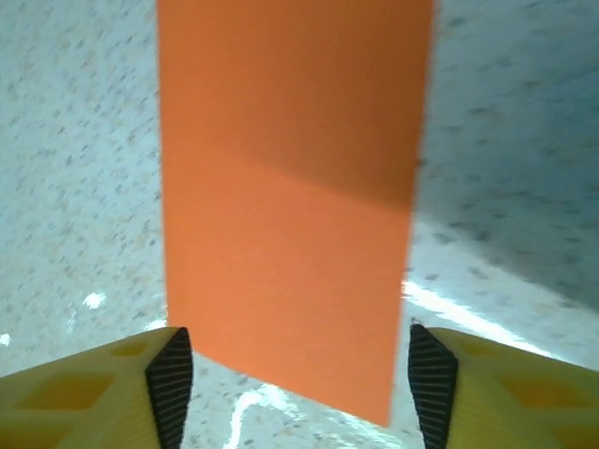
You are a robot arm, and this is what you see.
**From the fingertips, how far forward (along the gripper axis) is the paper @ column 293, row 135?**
6.0 cm

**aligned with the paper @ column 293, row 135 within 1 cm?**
no

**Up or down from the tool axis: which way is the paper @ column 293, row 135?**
up

